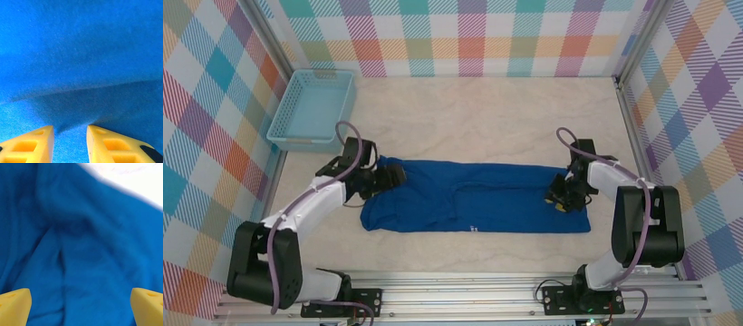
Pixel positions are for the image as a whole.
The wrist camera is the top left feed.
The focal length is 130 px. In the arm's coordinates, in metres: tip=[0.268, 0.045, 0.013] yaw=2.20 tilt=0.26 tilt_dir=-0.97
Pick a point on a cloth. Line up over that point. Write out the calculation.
Cloth: pixel (62, 50)
Going straight down, the gripper lands at: (70, 128)
Offset right in the image ≈ -0.004 m
Offset up in the image ≈ 0.055 m
Image right, in the arm's axes = (cos(yaw), sin(yaw)) = (cos(2.20), sin(2.20)) = (-0.589, 0.808)
Image up, in the arm's axes = (-sin(yaw), cos(yaw)) = (-0.808, -0.589)
Move = offset right × image right + offset up × image up = -0.004 × (-0.589, 0.808) + 0.055 × (-0.808, -0.589) = (-0.042, -0.036) m
Target = tip + move = (0.268, 0.045) + (-0.042, -0.036) = (0.226, 0.009) m
Length of the move = √((-0.042)² + (-0.036)²) = 0.055 m
Lined up before moving (within 0.02 m)? 0.055 ≥ 0.02, so no
